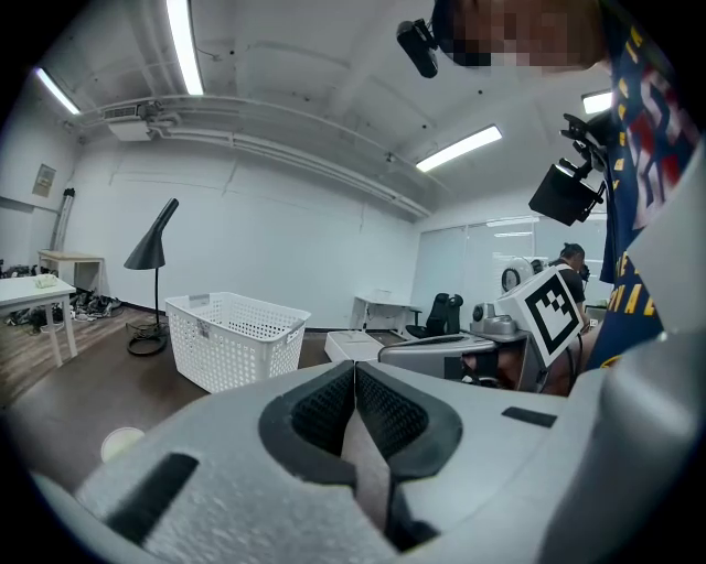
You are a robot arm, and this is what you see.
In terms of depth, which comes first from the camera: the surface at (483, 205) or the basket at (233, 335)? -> the basket at (233, 335)
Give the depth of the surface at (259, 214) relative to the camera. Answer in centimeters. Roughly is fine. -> 240 centimeters
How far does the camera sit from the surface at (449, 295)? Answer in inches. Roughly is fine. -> 98 inches
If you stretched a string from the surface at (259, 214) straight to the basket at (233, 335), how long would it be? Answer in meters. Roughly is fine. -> 2.76 meters
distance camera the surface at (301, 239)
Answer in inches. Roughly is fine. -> 107 inches
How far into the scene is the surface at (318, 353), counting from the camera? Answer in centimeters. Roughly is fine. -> 68 centimeters
